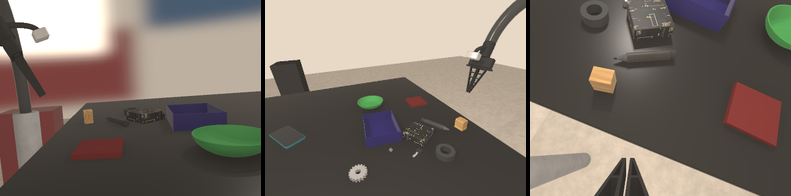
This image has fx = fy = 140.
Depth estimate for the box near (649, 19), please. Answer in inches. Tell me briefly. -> The depth is 11.1 inches.
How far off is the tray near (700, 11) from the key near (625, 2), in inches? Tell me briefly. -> Approximately 6.7 inches.
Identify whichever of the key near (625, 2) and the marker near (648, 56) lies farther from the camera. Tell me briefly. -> The key is more distant.
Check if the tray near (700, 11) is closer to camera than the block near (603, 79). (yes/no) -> No
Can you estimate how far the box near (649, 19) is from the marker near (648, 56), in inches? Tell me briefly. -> That's roughly 3.2 inches.
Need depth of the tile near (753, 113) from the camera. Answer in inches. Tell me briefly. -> Approximately 10.9 inches.
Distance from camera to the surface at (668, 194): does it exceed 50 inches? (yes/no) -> No
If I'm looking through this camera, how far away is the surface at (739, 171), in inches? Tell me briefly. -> Around 9.6 inches.
